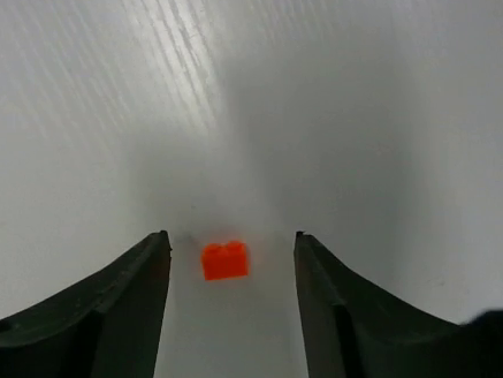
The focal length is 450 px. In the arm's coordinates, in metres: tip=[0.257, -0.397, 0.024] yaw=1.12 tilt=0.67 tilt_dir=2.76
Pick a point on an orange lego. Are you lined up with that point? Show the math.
Orange lego: at (225, 262)
Where the gripper would land, going straight down: (234, 230)
Gap right in the image ≈ -0.004 m
Gap up in the image ≈ -0.011 m
Image right, in the arm's axes = (cos(yaw), sin(yaw)) = (cos(1.12), sin(1.12)) = (0.436, 0.900)
Image up, in the arm's axes = (-sin(yaw), cos(yaw)) = (-0.900, 0.436)
Move = gap right × image right + gap up × image up = -0.004 × (0.436, 0.900) + (-0.011) × (-0.900, 0.436) = (0.008, -0.008) m
New position = tip + move = (0.257, -0.397) + (0.008, -0.008) = (0.265, -0.405) m
Length of the move = √(0.008² + (-0.008)²) = 0.011 m
Lined up (within 0.02 m)? 0.011 < 0.02, so yes
